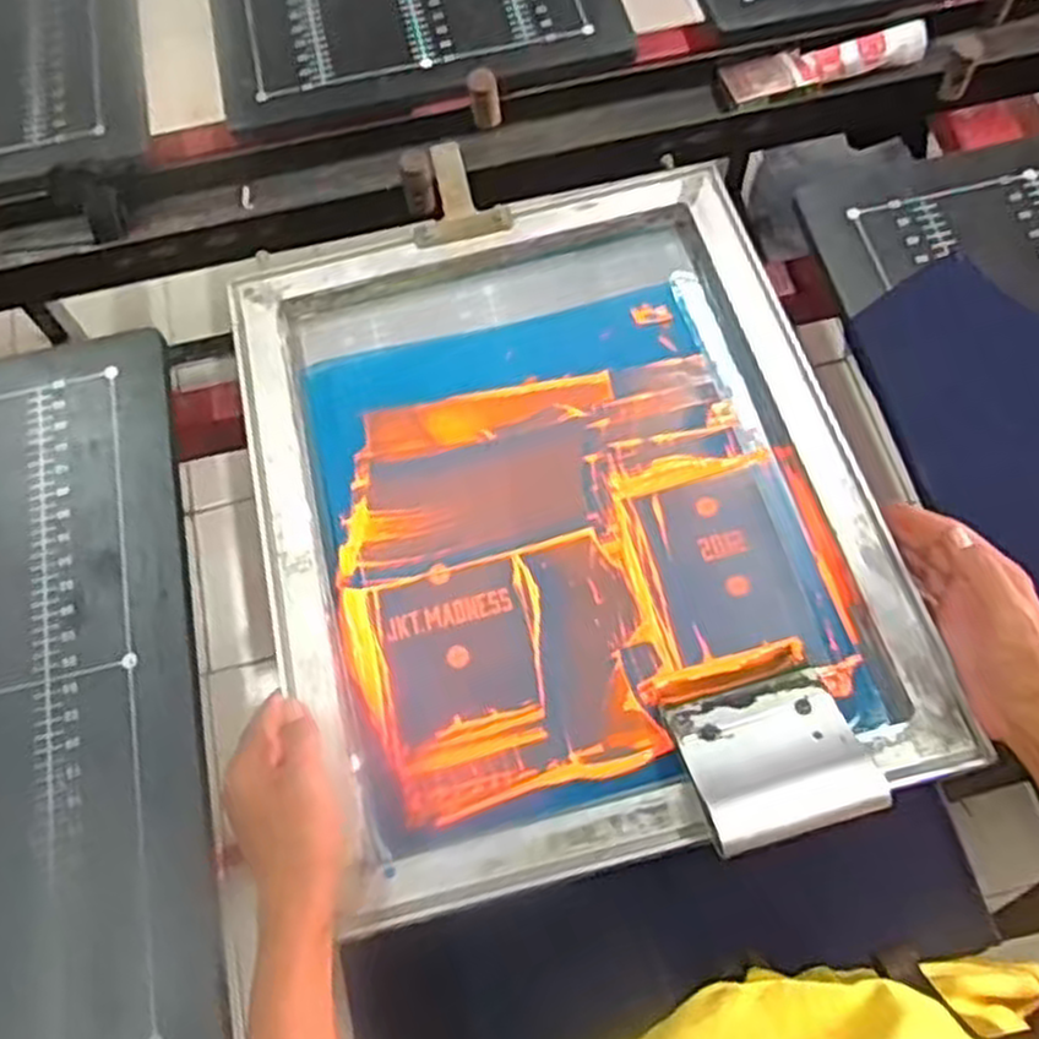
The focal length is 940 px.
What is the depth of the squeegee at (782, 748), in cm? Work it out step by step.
Edges: (660, 719), (858, 656)
Real size ≈ 12.8 cm
Apparent size = √((858 - 660)² + (719 - 656)²) = 208 px
Depth = focal length × real size / apparent size = 940 × 12.8 / 208 = 57.8 cm
